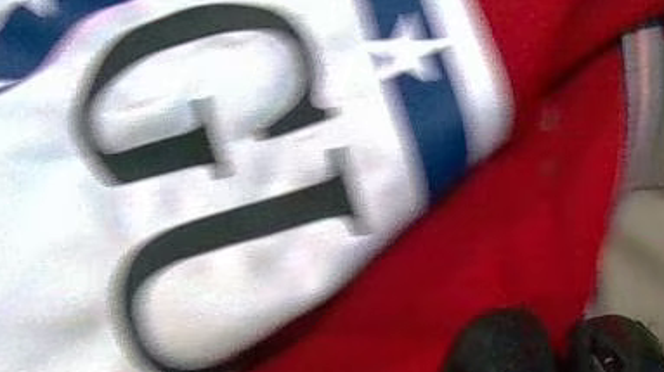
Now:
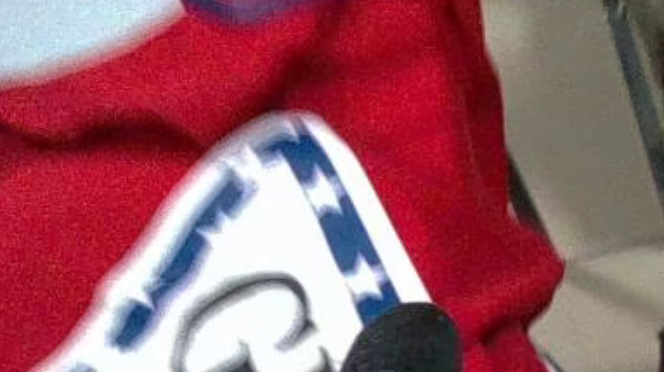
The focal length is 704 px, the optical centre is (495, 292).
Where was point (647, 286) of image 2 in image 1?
[647, 233]
